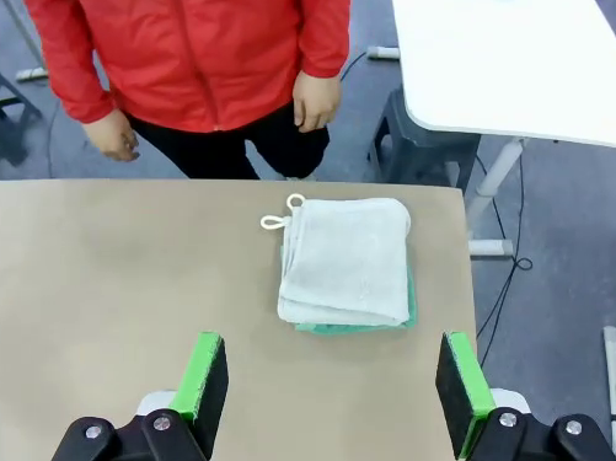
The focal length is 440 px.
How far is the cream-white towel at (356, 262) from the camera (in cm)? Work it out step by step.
Real size: about 17.2 cm
Opposite edges: (282, 264), (407, 261)
Size in pixels = sqrt((407 - 282)^2 + (264 - 261)^2) = 125 px
Distance from the camera = focal length * real size / size in pixels = 440 * 17.2 / 125 = 60.5 cm
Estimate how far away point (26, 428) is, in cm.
54.0
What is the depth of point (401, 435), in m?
0.55
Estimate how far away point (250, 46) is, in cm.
59.4
